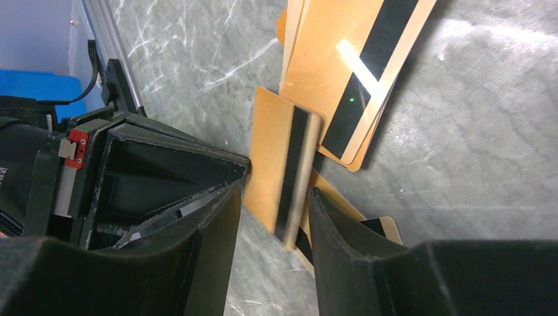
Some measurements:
Where along the depth axis is the spot at pixel (275, 179), counting from the camera? Answer in centimetres. -> 16.5 centimetres
Is the spot at pixel (508, 97) or is the spot at pixel (70, 167) the farther one from the camera? -> The spot at pixel (70, 167)
The spot at pixel (297, 218) or the spot at pixel (428, 70), which one's closer? -> The spot at pixel (428, 70)
distance the spot at pixel (545, 89) and the spot at pixel (508, 97)
Answer in centimetres. -> 0.9 centimetres
Can you measure the spot at pixel (428, 70) to the spot at pixel (297, 218)? Answer in centimetres. -> 9.8 centimetres
How far away from the viewer does the spot at pixel (99, 175) sit? Answer in centimetres. -> 15.1 centimetres
